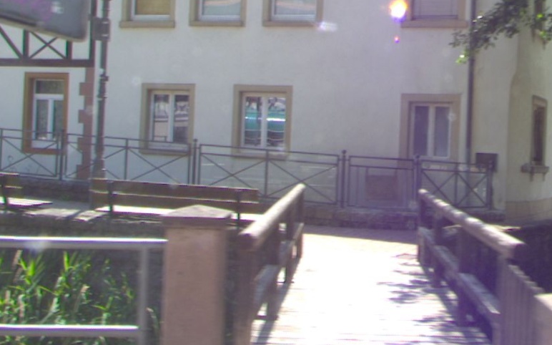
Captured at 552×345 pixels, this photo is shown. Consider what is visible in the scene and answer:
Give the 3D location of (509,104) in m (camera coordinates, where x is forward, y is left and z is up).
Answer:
(13.79, -4.77, 1.34)

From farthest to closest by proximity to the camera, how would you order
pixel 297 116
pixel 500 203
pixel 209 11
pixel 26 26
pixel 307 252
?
pixel 209 11
pixel 297 116
pixel 500 203
pixel 307 252
pixel 26 26

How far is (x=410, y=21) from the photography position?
14573 mm

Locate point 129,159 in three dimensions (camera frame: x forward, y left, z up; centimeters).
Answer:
(1720, 332, 32)

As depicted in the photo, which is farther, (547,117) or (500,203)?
(547,117)

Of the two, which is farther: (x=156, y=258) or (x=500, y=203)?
(x=500, y=203)

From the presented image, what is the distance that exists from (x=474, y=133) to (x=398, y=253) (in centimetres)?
517

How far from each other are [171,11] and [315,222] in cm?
713

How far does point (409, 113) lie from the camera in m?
14.6

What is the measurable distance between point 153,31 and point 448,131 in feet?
23.9

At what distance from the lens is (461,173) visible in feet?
46.1

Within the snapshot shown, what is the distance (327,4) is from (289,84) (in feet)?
6.25

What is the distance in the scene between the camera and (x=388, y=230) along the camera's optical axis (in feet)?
38.1

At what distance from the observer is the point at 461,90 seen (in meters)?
14.2

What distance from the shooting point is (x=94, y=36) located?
4601mm

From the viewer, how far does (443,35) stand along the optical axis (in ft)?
46.9

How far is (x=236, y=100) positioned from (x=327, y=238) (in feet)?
20.0

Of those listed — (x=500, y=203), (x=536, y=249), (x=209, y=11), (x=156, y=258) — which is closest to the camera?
(x=156, y=258)

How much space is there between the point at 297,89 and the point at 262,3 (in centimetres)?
204

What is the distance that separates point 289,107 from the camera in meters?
15.6

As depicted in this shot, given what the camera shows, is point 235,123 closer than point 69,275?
No

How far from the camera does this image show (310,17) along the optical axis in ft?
51.3

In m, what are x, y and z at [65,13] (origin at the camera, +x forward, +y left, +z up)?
(4.23, 1.18, 0.88)
